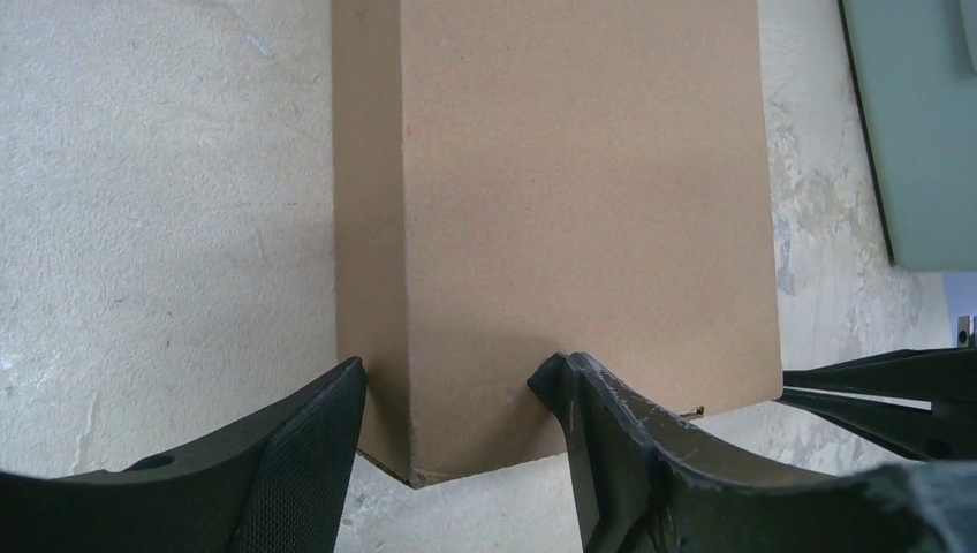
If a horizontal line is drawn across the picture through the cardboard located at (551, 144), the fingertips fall below it.
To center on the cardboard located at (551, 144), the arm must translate right.
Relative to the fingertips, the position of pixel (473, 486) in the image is lower.
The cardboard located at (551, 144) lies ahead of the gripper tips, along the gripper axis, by 5.6 cm.
